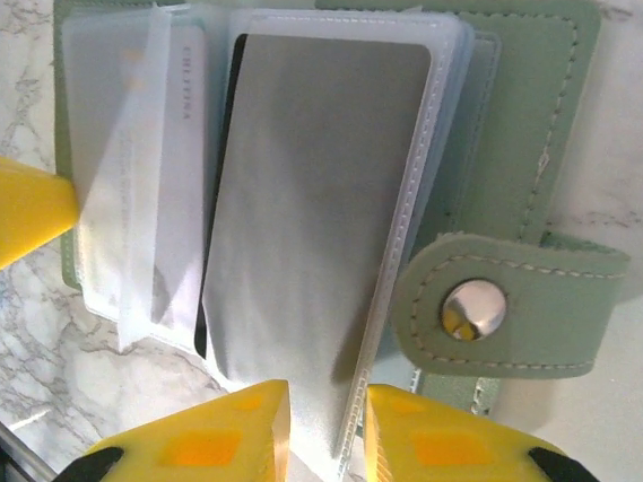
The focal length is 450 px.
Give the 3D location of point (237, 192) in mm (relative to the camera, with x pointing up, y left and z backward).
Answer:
(12, 20, -107)

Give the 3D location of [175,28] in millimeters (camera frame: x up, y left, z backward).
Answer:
(53, 36, -110)

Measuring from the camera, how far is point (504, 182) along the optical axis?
87mm

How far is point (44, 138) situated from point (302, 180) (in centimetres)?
13.5

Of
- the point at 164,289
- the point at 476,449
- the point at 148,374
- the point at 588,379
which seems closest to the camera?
the point at 476,449

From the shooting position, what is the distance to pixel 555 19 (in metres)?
0.078

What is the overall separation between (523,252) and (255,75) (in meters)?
0.067

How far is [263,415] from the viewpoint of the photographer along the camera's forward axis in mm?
75

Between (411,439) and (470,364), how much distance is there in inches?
0.78

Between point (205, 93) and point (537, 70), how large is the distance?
0.243ft

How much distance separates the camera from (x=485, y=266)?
0.074 m

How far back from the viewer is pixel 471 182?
0.296ft

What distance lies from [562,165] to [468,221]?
20mm

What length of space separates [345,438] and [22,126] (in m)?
0.178

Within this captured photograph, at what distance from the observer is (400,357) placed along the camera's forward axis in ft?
0.328

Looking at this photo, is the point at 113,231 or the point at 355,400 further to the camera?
the point at 113,231

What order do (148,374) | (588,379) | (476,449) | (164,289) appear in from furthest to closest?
(148,374) > (164,289) > (588,379) > (476,449)

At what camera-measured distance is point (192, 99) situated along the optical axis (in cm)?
11.0

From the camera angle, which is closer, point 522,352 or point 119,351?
point 522,352

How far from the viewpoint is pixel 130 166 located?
12.8 centimetres

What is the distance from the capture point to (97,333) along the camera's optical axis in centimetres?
18.0

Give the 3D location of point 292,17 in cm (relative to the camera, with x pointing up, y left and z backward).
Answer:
(4.8, 0.6, -9.4)

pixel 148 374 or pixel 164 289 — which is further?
pixel 148 374
